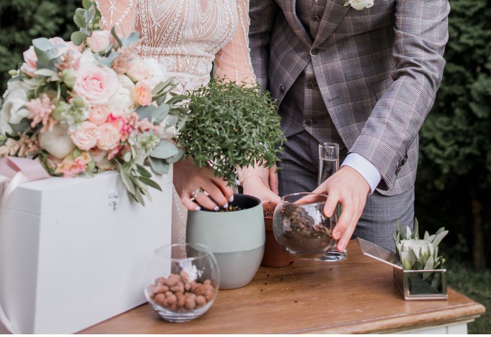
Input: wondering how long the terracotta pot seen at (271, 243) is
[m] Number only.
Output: 0.11
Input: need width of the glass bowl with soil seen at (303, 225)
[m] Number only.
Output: 0.11
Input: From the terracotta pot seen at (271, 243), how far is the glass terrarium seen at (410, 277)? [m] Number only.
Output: 0.26
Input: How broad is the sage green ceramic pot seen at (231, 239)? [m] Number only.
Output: 0.12
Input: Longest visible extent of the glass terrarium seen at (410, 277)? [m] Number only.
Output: 0.17
